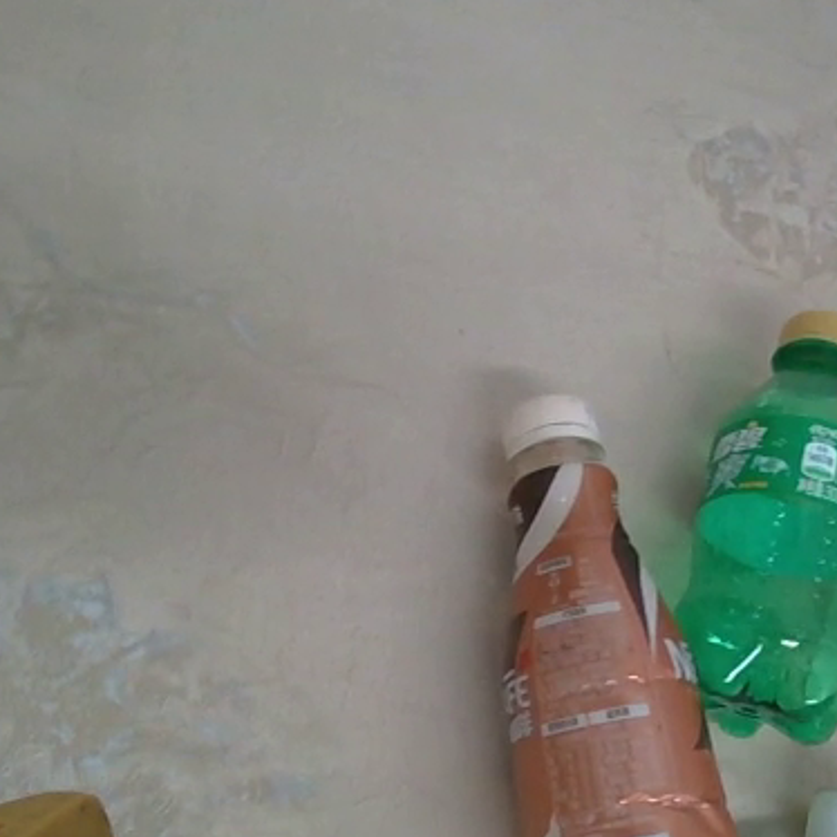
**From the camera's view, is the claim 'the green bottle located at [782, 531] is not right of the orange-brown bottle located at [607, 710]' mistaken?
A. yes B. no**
A

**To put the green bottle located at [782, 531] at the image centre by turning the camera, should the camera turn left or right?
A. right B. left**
A

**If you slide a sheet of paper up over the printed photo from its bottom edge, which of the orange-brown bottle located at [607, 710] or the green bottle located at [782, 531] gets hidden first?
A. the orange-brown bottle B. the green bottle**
A

